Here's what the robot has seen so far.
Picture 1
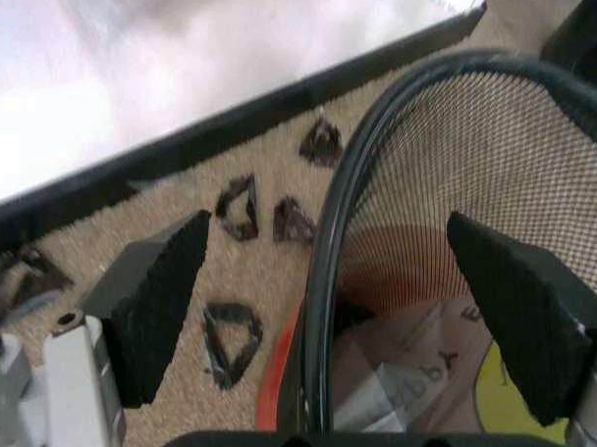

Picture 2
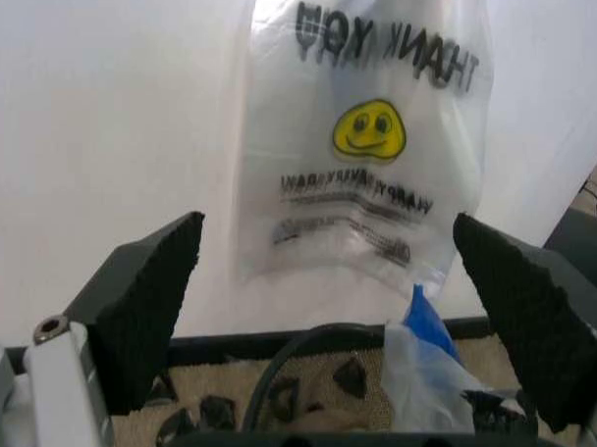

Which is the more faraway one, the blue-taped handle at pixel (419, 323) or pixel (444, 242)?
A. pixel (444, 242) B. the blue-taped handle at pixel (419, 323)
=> A. pixel (444, 242)
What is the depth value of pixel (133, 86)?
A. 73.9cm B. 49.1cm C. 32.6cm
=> C. 32.6cm
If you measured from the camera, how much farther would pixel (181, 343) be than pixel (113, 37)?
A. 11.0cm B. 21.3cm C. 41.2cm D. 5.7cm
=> B. 21.3cm
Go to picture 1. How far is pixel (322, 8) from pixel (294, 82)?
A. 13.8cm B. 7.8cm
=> B. 7.8cm
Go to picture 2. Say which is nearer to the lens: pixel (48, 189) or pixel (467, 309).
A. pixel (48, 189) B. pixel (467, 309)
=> A. pixel (48, 189)
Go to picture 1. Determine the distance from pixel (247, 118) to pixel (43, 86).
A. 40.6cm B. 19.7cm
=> B. 19.7cm
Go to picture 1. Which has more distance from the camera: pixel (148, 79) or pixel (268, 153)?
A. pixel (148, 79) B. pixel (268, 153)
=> B. pixel (268, 153)
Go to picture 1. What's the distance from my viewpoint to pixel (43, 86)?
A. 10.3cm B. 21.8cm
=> B. 21.8cm
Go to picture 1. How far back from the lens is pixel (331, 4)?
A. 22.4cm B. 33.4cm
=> B. 33.4cm
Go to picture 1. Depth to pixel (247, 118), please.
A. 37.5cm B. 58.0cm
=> A. 37.5cm
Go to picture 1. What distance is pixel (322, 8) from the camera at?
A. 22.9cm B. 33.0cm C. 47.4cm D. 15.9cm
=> B. 33.0cm
